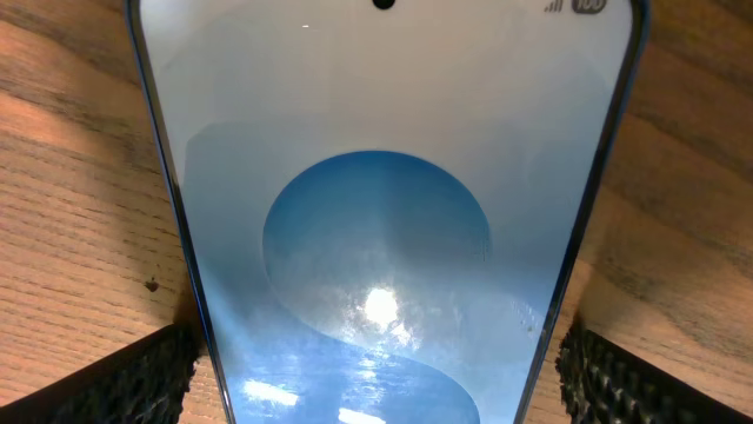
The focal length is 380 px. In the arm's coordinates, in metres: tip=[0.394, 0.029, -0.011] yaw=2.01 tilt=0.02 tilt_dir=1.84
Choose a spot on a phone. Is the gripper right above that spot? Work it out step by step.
Phone: at (385, 128)
Spot straight below the gripper: (375, 347)
Offset right in the picture ≈ 0.001 m
Offset up in the picture ≈ 0.057 m
Picture right, in the arm's axes = (cos(yaw), sin(yaw)) = (cos(2.01), sin(2.01)) = (-0.425, 0.905)
Picture up, in the arm's axes = (-sin(yaw), cos(yaw)) = (-0.905, -0.425)
Move = offset right × picture right + offset up × picture up = 0.001 × (-0.425, 0.905) + 0.057 × (-0.905, -0.425) = (-0.052, -0.023) m
Target = tip + move = (0.394, 0.029) + (-0.052, -0.023) = (0.342, 0.006) m
Length of the move = √((-0.052)² + (-0.023)²) = 0.057 m
Lined up (within 0.02 m)? 0.057 ≥ 0.02, so no
